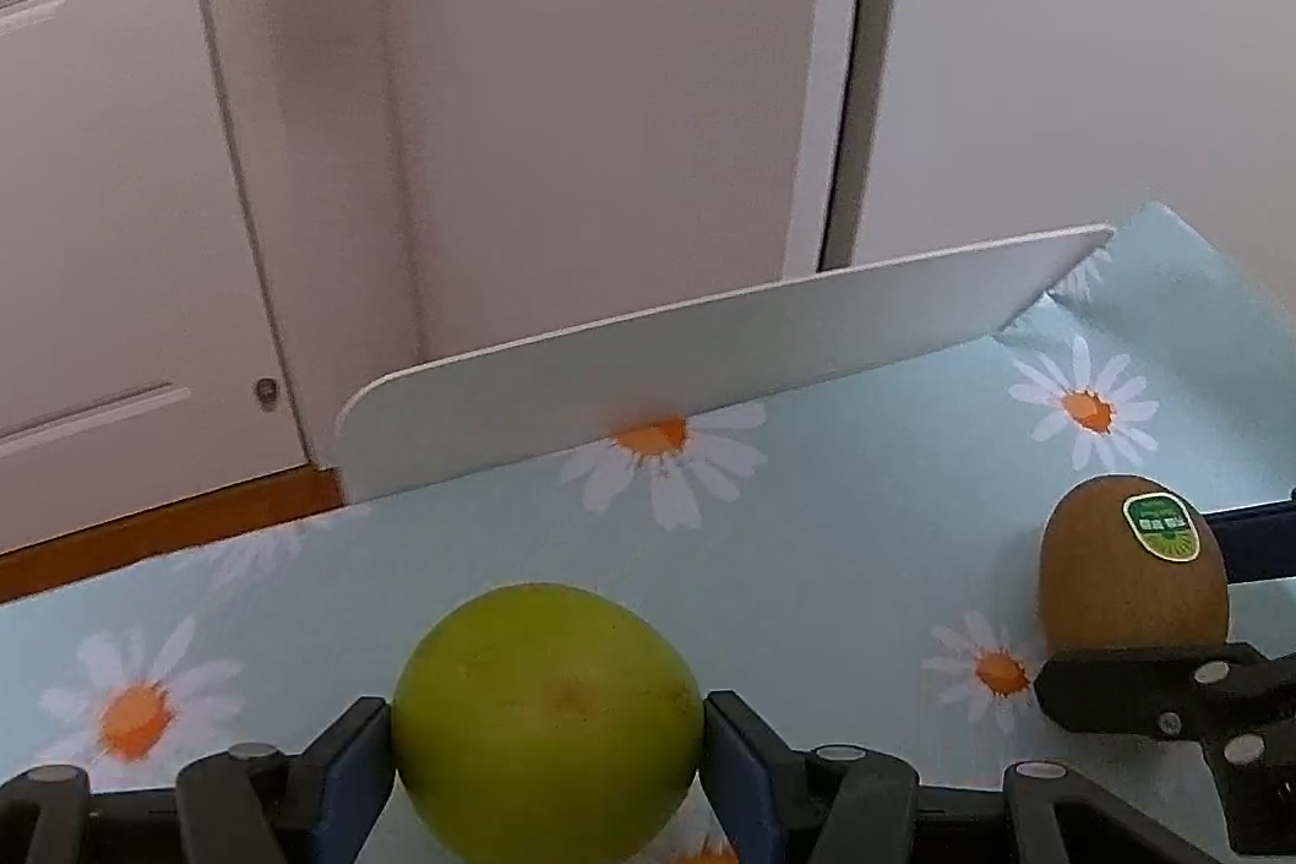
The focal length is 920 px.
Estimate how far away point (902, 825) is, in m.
0.08
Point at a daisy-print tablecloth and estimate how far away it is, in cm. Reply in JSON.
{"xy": [806, 517], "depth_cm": 23.2}
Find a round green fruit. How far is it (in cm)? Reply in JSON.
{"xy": [548, 726], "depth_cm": 12.7}
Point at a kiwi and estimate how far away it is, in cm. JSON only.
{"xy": [1131, 566], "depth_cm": 17.4}
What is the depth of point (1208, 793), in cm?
16.8
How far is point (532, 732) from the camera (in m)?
0.13
